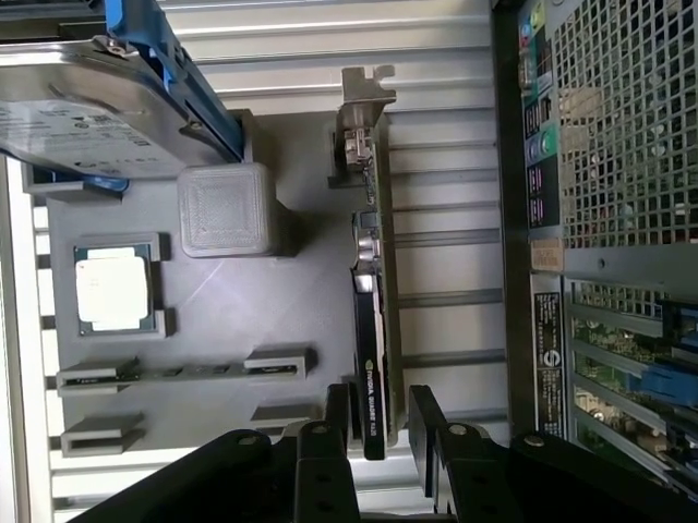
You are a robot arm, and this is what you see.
**Question:** Camera-to-spot at (x=606, y=166) range? I need it in inches. Tell me briefly.
**Answer:** Close to 7.0 inches.

**Question:** Find the distance between the spot at (x=181, y=146) and the camera. I need it in inches. Tell me briefly.
**Answer:** Maybe 8.1 inches.

**Question:** How far apart, point to point, are the spot at (x=59, y=340) and the spot at (x=399, y=45)? I need it in inches. Tell me briefly.
**Answer:** It's about 11.3 inches.

**Question:** Find the distance between the spot at (x=399, y=45) and the camera. I need it in inches. Tell me briefly.
**Answer:** Roughly 10.8 inches.

**Question:** I'd like the distance from the camera to the spot at (x=59, y=340). I need it in inches. Tell me briefly.
**Answer:** 10.7 inches, roughly.

**Question:** From the camera's point of view, is the spot at (x=598, y=327) or the spot at (x=442, y=96) farther away? Tell me briefly.
**Answer:** I'd go with the spot at (x=442, y=96).

